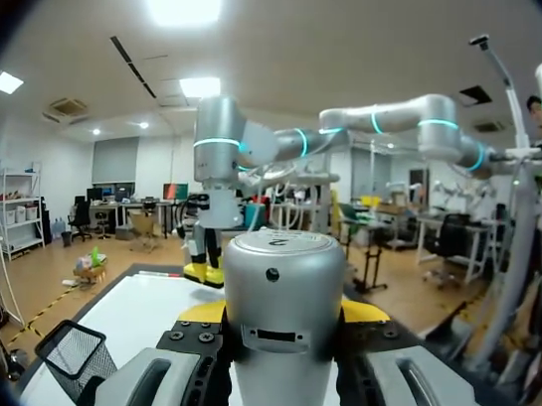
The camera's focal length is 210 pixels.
### Depth estimate for the spot at [444, 208], please. Use meters.
approximately 2.46m

### The spot at [309, 81] is it farther from camera than the spot at [387, 144]? Answer yes or no.
no

### Which one is closer up, the spot at [363, 241] or the spot at [369, 116]?
the spot at [369, 116]

### what is distance of the spot at [297, 373] to the camera
Use meters.
approximately 0.07m

### From this vantage point, how far off is the spot at [281, 114] (meters)?
approximately 3.90m

